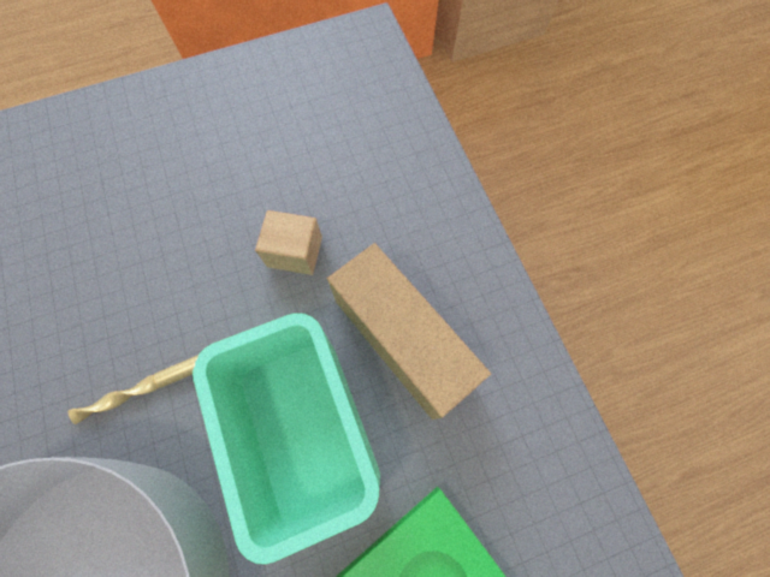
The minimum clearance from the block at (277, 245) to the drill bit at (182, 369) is 6.7 cm.
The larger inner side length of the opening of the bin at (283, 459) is 9.9 cm.
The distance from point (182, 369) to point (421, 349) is 16.4 cm.
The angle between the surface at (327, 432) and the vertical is 90 deg.
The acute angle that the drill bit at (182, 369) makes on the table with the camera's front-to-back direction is 65 deg.
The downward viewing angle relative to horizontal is 72 deg.
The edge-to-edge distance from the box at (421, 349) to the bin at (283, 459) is 2.1 cm.
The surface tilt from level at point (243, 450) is 90 deg.
